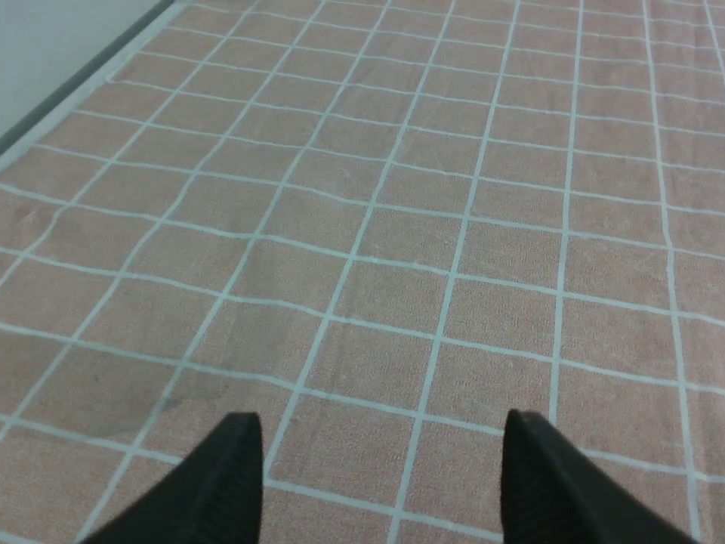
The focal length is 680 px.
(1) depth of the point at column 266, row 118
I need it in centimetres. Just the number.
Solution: 39.9
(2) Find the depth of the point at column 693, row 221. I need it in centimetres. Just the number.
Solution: 33.4
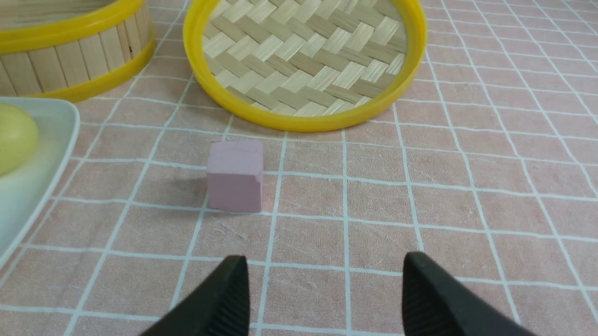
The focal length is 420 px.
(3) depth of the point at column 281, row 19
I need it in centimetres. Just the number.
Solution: 44.6
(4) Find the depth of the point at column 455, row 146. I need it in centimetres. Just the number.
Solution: 35.3
